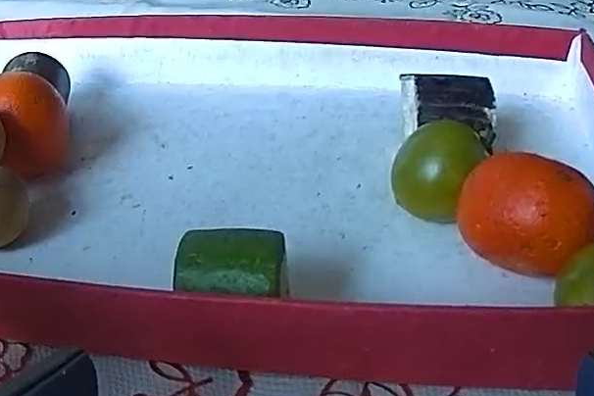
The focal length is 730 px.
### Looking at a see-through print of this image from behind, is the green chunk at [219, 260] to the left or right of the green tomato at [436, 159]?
right

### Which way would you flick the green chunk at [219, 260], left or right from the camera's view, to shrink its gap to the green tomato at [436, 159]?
right

